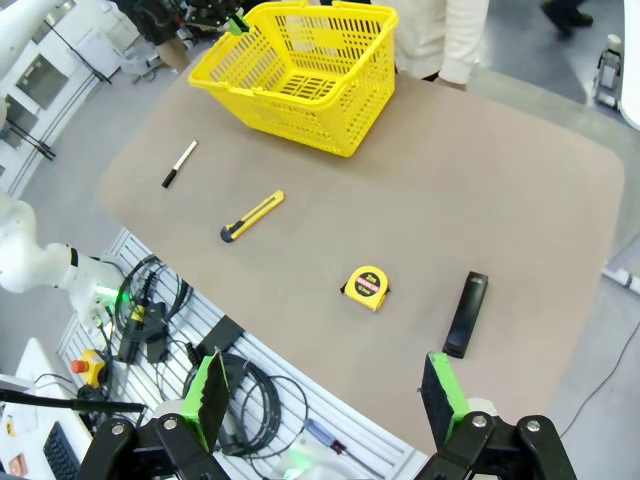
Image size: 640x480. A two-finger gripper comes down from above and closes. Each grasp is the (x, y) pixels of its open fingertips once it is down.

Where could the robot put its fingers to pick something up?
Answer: [[449, 310], [482, 321]]

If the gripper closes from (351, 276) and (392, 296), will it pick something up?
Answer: Yes

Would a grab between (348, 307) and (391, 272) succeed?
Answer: Yes

